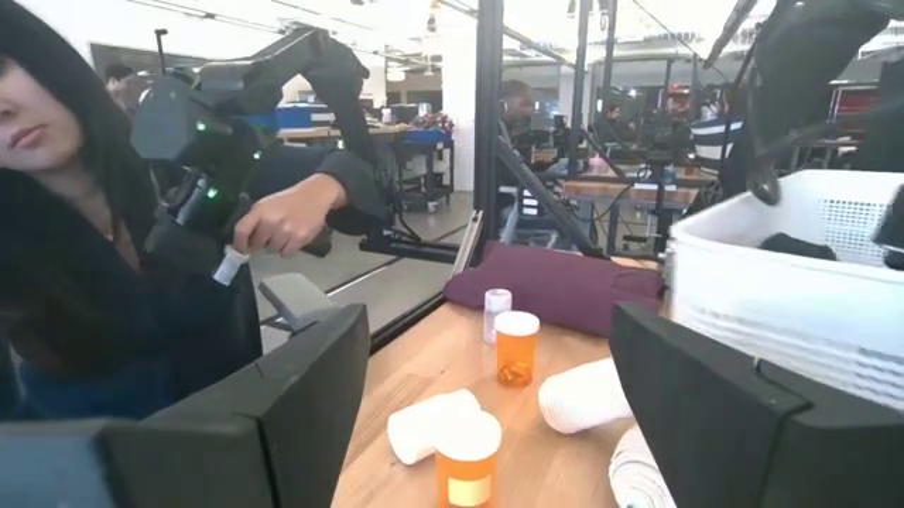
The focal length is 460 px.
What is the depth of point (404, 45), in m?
4.294
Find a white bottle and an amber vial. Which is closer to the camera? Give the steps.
White bottle: pixel (497, 298), depth ≈ 54.5 cm
Amber vial: pixel (516, 323), depth ≈ 46.4 cm
Depths: 46.4 < 54.5
Answer: amber vial
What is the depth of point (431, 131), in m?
3.631
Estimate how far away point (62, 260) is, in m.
0.441
